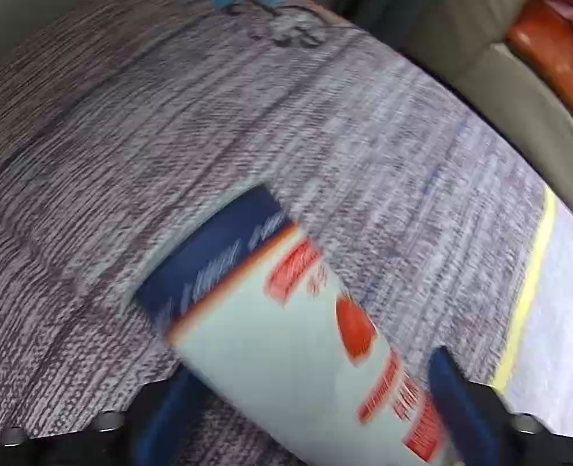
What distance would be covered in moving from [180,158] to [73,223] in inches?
2.32

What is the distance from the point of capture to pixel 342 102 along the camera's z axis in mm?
198

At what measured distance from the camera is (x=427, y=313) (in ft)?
0.542

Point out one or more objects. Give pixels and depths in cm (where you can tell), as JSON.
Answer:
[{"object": "bedspread", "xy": [36, 244], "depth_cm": 13.2}, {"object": "cup", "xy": [291, 348]}]

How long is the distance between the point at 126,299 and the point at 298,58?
6.62 inches

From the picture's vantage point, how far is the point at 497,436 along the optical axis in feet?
0.207

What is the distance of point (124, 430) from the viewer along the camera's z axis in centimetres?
6.6

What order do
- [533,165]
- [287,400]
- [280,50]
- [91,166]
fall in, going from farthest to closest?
[533,165]
[280,50]
[91,166]
[287,400]

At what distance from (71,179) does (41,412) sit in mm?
105

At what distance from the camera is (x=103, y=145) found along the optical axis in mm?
156

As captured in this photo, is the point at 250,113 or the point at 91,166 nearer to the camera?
the point at 91,166

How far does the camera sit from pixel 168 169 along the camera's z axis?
0.159 meters

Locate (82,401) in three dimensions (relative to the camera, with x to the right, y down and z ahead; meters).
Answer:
(-0.085, 0.066, 0.116)

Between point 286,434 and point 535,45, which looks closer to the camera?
point 286,434

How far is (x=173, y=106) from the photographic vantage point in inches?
6.78

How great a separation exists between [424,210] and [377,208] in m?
0.030

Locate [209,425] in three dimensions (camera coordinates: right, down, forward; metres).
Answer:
(-0.032, 0.075, 0.125)

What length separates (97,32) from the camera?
180mm
